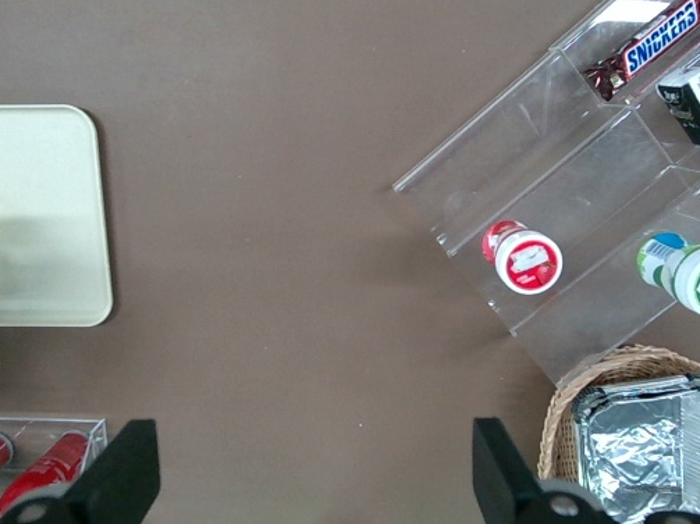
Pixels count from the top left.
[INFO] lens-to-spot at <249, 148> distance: 0.607 m
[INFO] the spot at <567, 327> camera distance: 0.605 m
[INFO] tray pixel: <39, 211>
